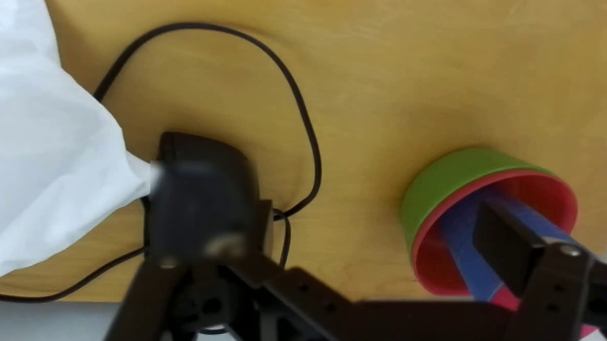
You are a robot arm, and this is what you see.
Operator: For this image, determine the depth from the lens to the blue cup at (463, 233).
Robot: 10.4 in.
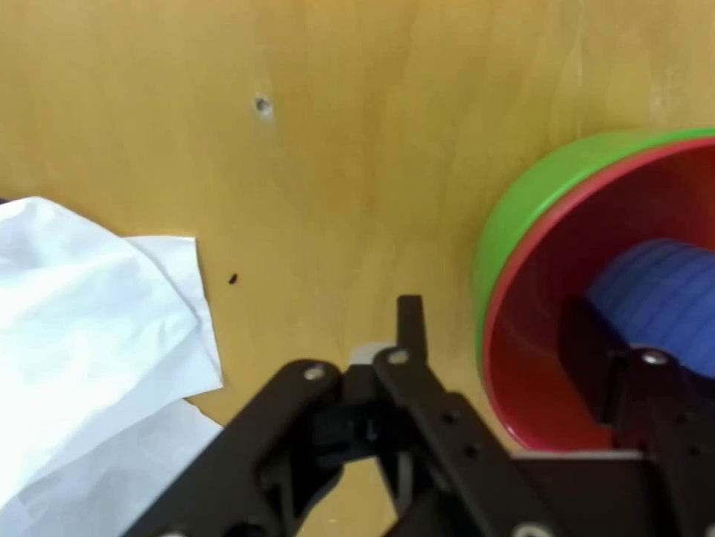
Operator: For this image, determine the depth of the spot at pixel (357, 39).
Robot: 6.5 in.
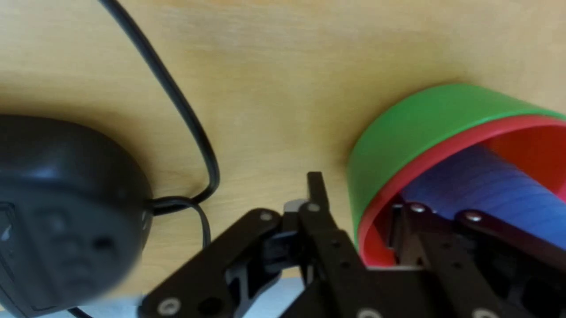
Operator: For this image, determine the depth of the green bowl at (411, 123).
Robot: 6.0 in.
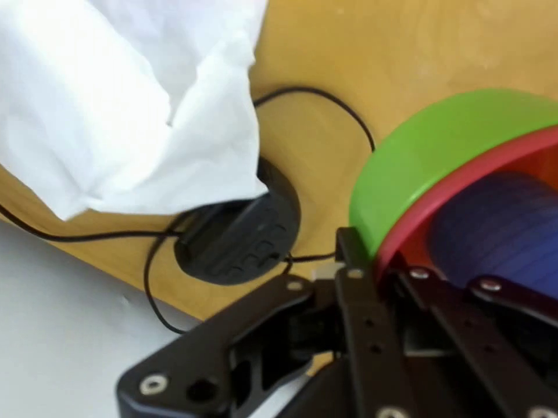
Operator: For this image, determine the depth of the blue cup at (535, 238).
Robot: 5.5 in.
